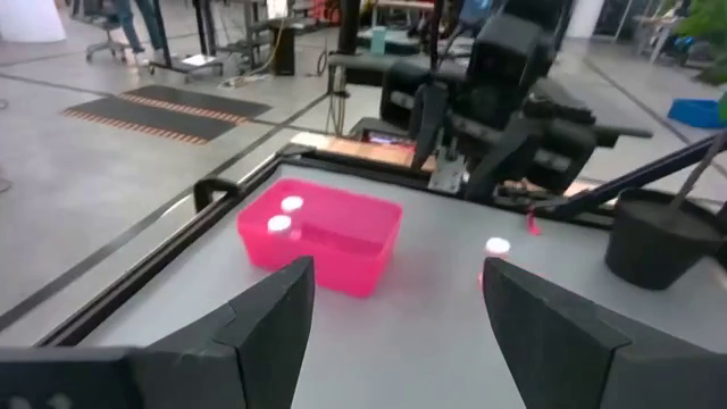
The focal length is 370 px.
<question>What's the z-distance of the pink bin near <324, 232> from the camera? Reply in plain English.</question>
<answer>Looking through the camera, the pink bin near <324, 232> is about 53.4 cm away.</answer>
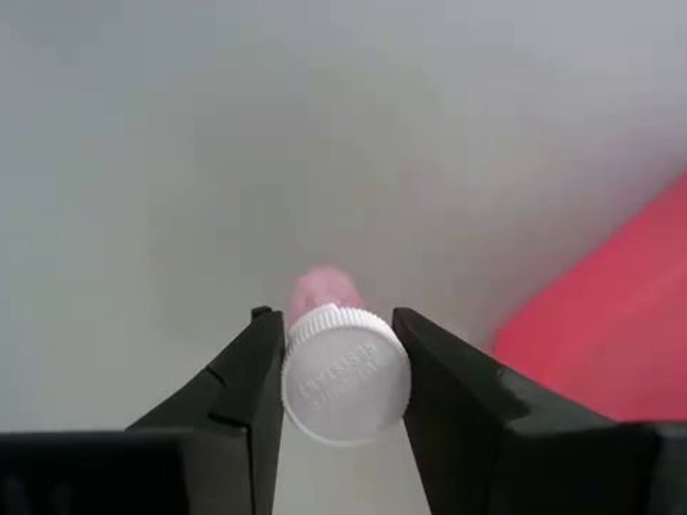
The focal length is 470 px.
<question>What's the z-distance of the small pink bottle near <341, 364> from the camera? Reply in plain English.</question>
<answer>Looking through the camera, the small pink bottle near <341, 364> is about 9.1 cm away.</answer>
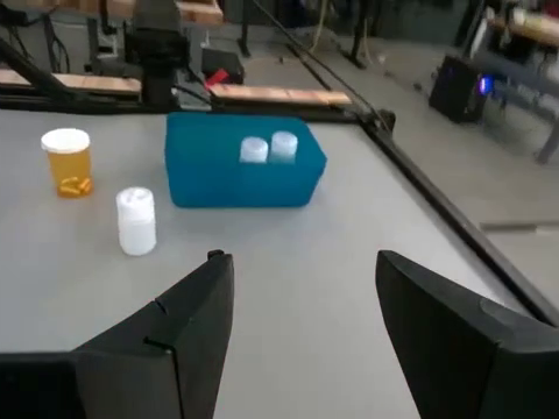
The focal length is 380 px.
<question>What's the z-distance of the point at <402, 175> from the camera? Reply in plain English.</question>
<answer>Looking through the camera, the point at <402, 175> is about 62.2 cm away.</answer>
